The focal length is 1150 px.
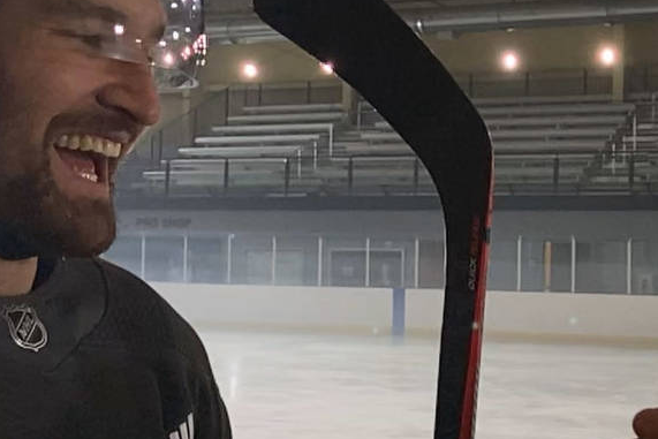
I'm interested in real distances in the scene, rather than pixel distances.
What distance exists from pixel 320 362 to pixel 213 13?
561 cm

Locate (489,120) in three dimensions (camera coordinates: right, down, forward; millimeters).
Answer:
(1885, -1170, 13439)

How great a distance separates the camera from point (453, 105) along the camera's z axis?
3.57ft

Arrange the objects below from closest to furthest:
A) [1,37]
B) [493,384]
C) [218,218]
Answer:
1. [1,37]
2. [493,384]
3. [218,218]

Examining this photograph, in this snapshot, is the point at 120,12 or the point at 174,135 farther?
the point at 174,135

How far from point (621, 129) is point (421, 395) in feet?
23.4

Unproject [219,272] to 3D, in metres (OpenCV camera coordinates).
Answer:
(-1.19, 0.58, 12.83)

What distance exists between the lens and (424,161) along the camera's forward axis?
1112 millimetres

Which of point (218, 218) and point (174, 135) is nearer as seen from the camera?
point (218, 218)

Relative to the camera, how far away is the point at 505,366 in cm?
793

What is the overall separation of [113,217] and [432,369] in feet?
23.4

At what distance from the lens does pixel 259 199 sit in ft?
41.5

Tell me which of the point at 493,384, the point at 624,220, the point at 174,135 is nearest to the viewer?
the point at 493,384

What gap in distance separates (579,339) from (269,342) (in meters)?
2.76

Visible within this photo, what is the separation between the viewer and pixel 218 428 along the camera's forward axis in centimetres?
104

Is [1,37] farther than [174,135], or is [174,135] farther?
[174,135]

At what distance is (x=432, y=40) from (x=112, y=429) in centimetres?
1291

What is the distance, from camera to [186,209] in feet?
42.8

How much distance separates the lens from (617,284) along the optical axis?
35.0 ft

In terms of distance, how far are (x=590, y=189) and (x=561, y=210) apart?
389 mm

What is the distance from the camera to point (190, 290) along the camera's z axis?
490 inches

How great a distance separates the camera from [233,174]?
524 inches

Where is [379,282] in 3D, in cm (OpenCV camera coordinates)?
(52, 65, 1182)
